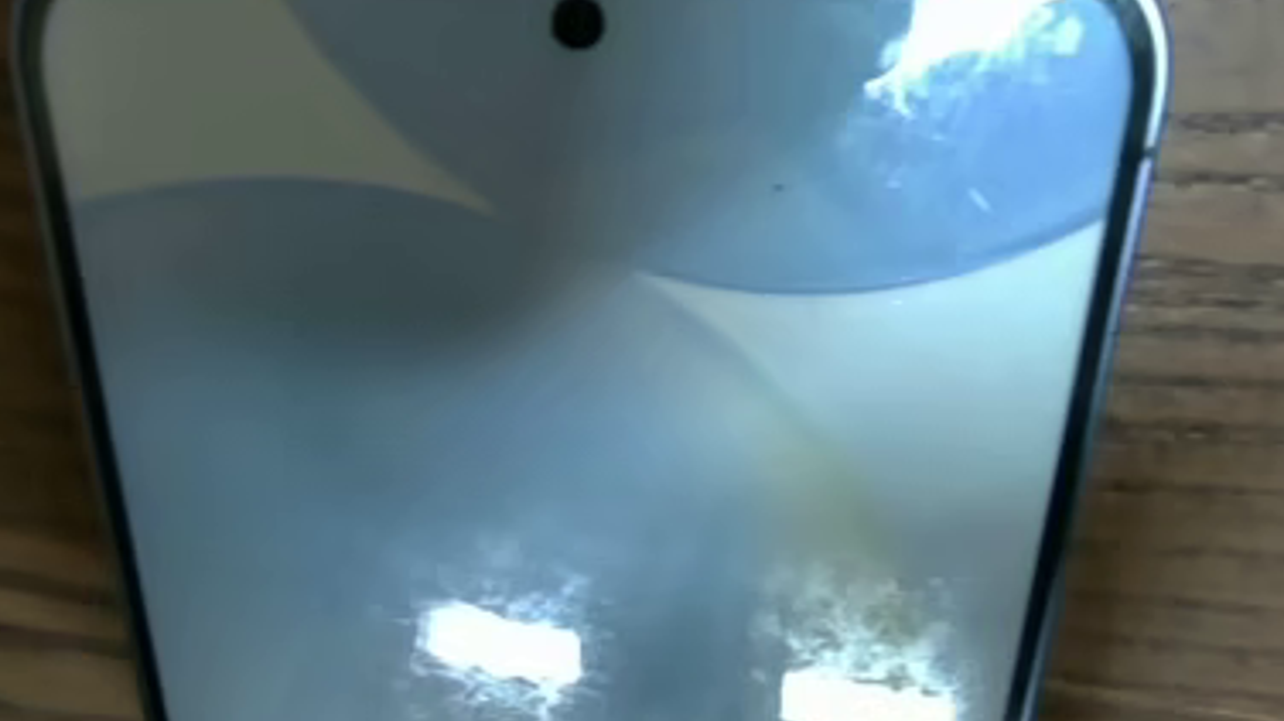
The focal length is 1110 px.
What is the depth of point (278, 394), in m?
0.081
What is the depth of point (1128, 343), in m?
0.088
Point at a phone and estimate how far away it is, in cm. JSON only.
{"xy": [595, 244], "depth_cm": 7.6}
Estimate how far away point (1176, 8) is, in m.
0.078
